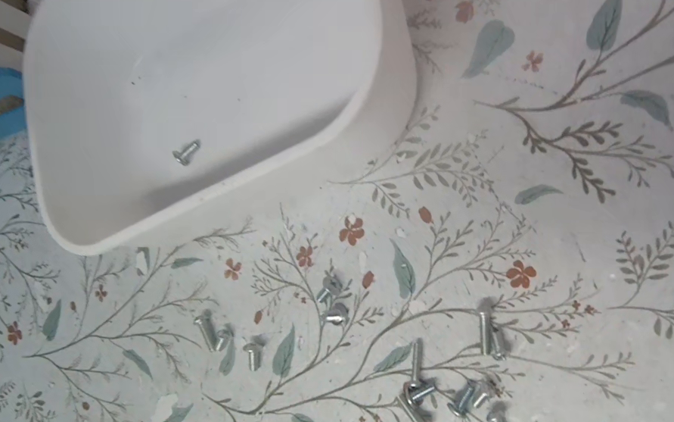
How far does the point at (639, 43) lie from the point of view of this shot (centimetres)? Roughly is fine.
approx. 23 centimetres
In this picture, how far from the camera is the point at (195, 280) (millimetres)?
approx. 377 millimetres
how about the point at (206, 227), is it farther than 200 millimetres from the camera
yes
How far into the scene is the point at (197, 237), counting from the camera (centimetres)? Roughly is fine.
approx. 38 centimetres
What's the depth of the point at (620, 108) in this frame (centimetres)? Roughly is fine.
approx. 23 centimetres
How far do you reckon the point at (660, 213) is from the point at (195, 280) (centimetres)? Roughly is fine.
approx. 30 centimetres
